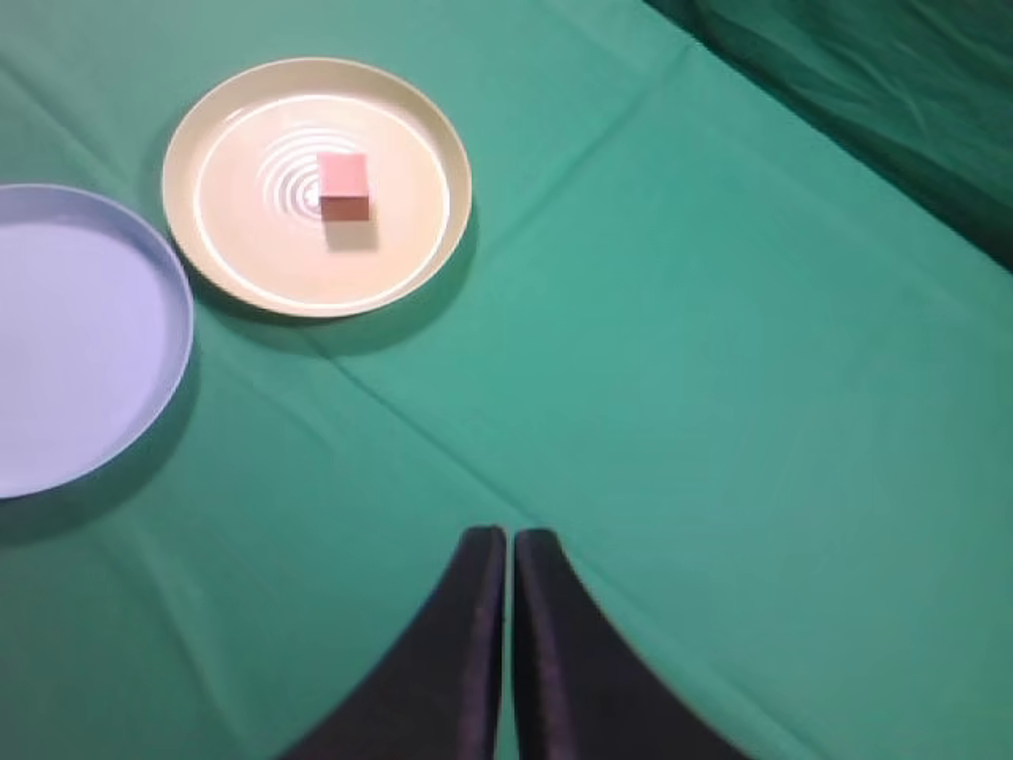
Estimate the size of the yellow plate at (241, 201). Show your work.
Real size ~ 18.7 cm
Edges: (162, 187), (470, 187)
Apparent size = 470 - 162 = 308 px
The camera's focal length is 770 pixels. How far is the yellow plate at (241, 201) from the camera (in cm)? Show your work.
Depth = focal length * real size / apparent size = 770 * 18.7 / 308 = 46.8 cm
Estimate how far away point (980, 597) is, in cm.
45.7
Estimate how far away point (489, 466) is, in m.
0.46
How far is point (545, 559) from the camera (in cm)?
10.3
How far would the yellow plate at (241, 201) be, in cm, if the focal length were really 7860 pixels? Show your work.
Depth = focal length * real size / apparent size = 7860 * 18.7 / 308 = 477.2 cm
